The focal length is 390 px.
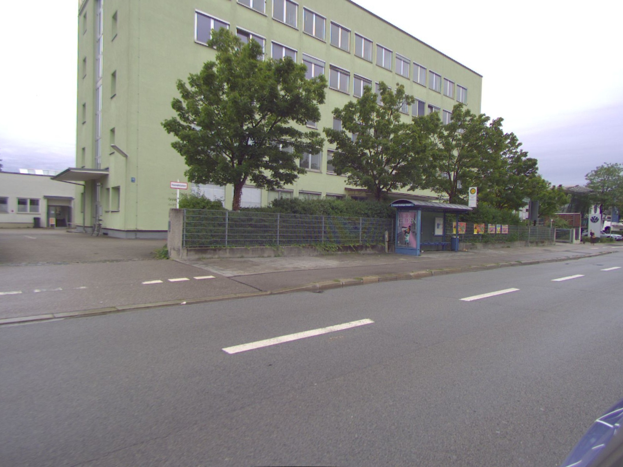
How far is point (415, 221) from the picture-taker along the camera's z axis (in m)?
19.1

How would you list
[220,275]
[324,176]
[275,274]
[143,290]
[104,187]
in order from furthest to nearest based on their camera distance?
[324,176]
[104,187]
[275,274]
[220,275]
[143,290]

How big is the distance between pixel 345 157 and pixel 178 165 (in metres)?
9.78

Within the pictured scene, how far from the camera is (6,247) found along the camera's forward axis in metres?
13.1

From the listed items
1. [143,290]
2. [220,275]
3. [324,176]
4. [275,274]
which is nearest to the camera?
[143,290]

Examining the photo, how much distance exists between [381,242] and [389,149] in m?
4.49

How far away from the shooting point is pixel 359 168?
21739mm

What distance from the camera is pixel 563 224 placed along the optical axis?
147ft

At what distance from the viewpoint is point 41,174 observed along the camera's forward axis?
38145mm

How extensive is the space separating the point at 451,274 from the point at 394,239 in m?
7.63

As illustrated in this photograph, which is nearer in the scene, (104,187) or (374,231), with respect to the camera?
(374,231)

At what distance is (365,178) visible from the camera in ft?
62.9

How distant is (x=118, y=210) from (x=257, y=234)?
11.0 metres

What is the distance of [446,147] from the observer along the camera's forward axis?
2372 cm

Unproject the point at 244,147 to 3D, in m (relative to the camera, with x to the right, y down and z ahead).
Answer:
(-2.43, -3.01, 13.88)

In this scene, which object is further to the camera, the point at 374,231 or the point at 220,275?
the point at 374,231

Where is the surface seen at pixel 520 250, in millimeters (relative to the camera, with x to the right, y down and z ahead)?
(13843, 1044, 26217)

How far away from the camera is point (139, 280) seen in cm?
924

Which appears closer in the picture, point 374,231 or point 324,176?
point 374,231

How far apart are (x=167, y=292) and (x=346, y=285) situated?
476cm

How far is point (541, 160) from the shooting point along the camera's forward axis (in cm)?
2986

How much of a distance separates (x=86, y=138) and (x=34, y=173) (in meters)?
14.5

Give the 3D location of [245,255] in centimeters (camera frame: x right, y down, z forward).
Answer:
(-246, 78, 1425)
